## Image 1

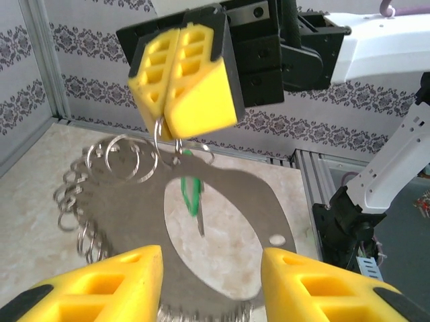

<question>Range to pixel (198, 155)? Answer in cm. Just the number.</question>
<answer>72.9</answer>
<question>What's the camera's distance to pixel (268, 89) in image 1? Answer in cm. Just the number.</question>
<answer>17.6</answer>
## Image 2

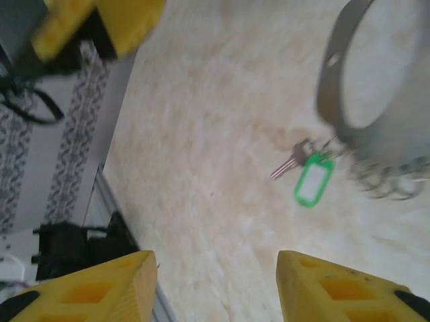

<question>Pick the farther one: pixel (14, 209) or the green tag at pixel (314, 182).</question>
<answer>pixel (14, 209)</answer>
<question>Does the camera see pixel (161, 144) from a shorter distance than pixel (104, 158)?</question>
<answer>Yes.</answer>
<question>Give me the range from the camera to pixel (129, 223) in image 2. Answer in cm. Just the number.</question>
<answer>51.6</answer>
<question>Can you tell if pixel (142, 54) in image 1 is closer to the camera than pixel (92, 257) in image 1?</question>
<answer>Yes.</answer>
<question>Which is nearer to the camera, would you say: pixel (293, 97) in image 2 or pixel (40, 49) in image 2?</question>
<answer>pixel (40, 49) in image 2</answer>
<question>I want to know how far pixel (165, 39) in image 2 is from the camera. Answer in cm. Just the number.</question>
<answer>50.9</answer>
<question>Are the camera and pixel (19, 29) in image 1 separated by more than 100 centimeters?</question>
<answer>No.</answer>
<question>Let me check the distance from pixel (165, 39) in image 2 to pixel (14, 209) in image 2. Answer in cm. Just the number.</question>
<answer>56.9</answer>
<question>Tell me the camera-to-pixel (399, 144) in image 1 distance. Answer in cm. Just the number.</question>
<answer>40.0</answer>
